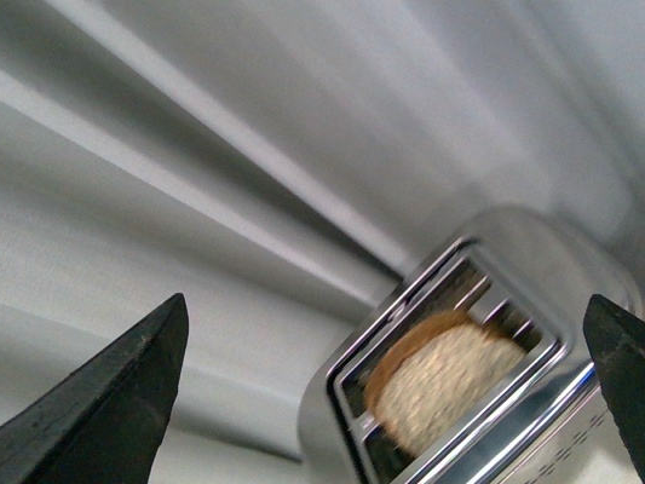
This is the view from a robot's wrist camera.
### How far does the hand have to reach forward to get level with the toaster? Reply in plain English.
It's 0.116 metres.

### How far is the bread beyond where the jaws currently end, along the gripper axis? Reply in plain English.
0.129 metres from the fingertips.

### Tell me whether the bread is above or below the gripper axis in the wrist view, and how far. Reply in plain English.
0.181 metres down relative to the gripper axis.

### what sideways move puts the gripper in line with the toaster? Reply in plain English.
Something like 0.086 metres to the right.

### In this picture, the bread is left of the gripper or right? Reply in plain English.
Right, as far as I can tell.

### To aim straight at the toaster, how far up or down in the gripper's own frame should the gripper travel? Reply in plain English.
Shift 0.171 metres down to line up.

